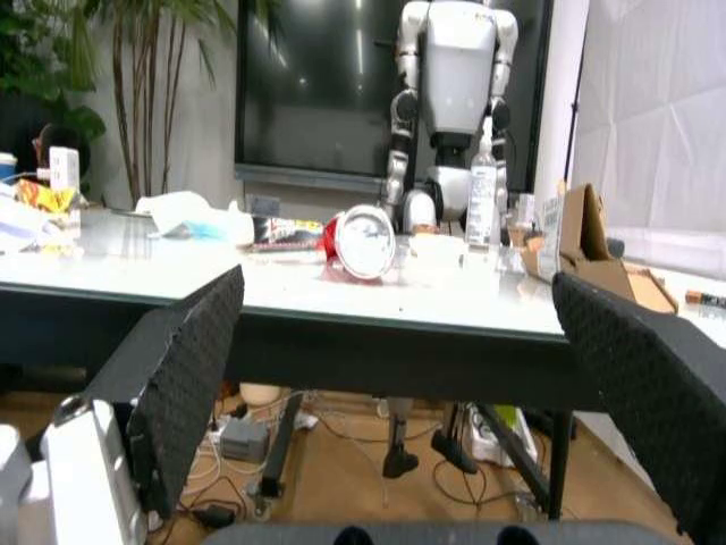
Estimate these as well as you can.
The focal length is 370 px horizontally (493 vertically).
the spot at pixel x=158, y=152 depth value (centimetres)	251.1
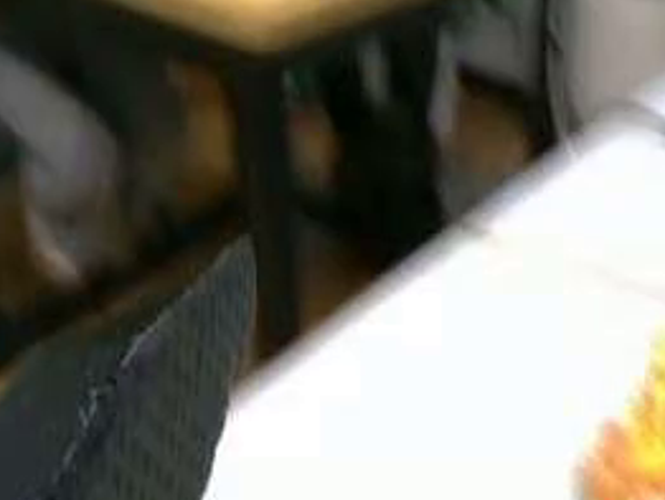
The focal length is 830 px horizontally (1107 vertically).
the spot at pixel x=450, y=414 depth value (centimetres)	36.9
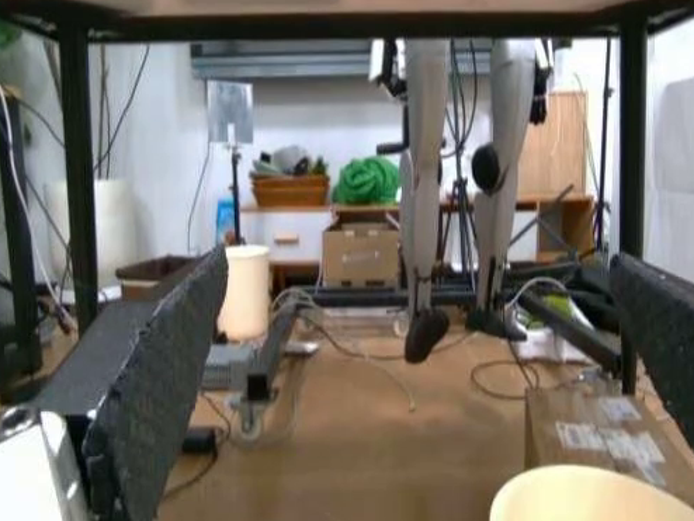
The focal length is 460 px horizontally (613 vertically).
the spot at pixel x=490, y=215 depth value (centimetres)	118.4
